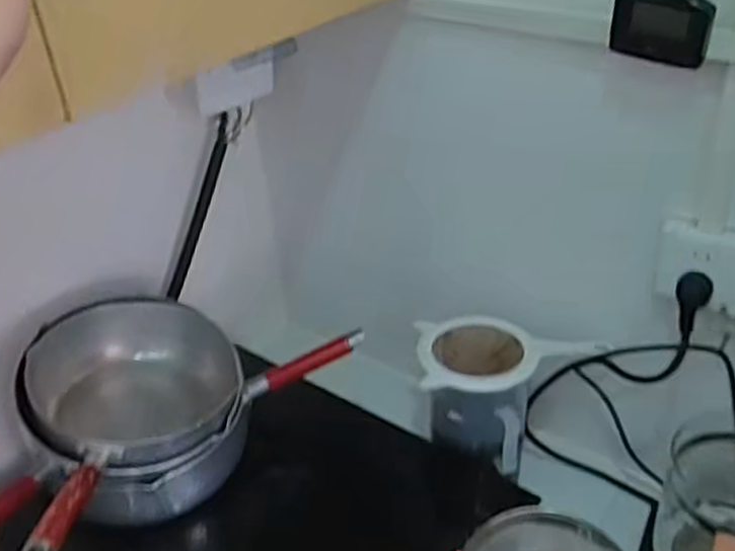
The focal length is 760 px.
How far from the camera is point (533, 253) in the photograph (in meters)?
1.104

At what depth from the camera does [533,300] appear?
1095 millimetres

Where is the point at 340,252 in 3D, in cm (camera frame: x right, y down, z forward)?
(-4.3, -3.6, 122.6)

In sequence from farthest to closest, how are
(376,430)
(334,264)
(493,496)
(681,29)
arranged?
(334,264) → (376,430) → (493,496) → (681,29)

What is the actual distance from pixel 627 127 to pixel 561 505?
53.3cm

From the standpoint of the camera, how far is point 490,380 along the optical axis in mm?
873

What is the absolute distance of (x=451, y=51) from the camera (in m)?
1.160

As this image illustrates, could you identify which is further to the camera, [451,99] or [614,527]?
[451,99]

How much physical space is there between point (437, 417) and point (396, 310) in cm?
25.3

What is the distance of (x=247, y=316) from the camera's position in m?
1.180

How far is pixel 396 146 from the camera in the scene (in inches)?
46.78

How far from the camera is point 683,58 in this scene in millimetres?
677

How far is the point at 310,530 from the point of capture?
3.478ft

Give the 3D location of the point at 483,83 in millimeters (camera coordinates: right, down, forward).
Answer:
(176, -292, 1153)

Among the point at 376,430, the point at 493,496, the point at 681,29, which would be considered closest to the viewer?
the point at 681,29

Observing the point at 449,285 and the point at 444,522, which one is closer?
the point at 444,522

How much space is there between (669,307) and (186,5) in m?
0.562

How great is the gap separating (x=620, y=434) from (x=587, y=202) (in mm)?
326

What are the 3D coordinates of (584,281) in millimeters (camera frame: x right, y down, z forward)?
(303, 8, 1051)

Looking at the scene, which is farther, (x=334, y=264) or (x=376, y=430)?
(x=334, y=264)

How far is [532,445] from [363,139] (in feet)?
1.727

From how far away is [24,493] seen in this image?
0.776 metres

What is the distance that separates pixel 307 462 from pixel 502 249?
1.379 ft
